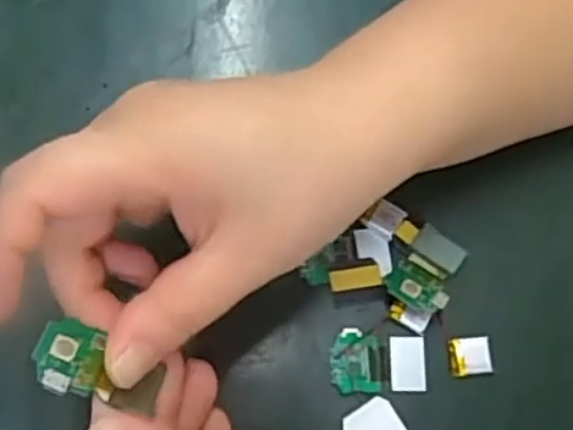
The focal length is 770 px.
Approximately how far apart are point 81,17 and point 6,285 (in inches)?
7.37

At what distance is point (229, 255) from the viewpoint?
0.767 feet

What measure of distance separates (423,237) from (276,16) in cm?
12.4

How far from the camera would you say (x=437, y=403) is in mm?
310

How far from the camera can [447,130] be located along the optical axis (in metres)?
0.267

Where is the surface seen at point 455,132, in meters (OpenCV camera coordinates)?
(0.058, -0.029, 0.271)

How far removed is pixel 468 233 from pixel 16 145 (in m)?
0.199

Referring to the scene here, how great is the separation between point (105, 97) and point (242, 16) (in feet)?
0.242

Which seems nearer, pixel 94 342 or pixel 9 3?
pixel 94 342

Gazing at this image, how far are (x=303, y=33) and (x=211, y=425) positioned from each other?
7.43 inches

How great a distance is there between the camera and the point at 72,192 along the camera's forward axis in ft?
0.685

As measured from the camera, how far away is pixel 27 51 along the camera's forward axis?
1.158ft

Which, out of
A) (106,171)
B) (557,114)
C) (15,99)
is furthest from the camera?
(15,99)

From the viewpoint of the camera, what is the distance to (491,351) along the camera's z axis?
318 mm

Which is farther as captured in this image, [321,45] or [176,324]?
[321,45]

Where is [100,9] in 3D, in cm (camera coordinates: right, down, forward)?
(-8.7, -9.6, 35.8)

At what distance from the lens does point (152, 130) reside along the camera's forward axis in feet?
0.715

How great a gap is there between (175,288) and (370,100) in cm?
8.8

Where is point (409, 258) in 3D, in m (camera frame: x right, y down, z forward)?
(0.051, 0.018, 0.324)

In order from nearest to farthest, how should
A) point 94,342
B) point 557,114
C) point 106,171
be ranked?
point 106,171
point 94,342
point 557,114

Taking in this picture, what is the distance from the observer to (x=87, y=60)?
350mm

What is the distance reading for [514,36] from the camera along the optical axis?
282mm
